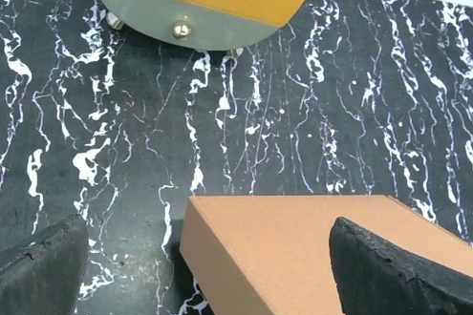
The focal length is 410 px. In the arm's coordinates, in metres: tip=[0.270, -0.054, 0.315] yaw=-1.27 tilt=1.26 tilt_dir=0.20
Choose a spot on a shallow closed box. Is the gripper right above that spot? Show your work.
Shallow closed box: at (295, 263)
Spot straight below the gripper: (126, 290)
Gap right in the image ≈ 0.118 m
Gap up in the image ≈ 0.012 m
Image right, in the arm's axes = (cos(yaw), sin(yaw)) = (cos(-1.27), sin(-1.27)) = (0.296, -0.955)
Image up, in the arm's axes = (-sin(yaw), cos(yaw)) = (0.955, 0.296)
Move = gap right · image right + gap up · image up = 0.118 · (0.296, -0.955) + 0.012 · (0.955, 0.296) = (0.046, -0.109) m
Goal = tip + move = (0.270, -0.054) + (0.046, -0.109) = (0.316, -0.163) m
Length of the move = √(0.046² + (-0.109)²) = 0.118 m
Lined up (within 0.02 m)? 0.118 ≥ 0.02, so no
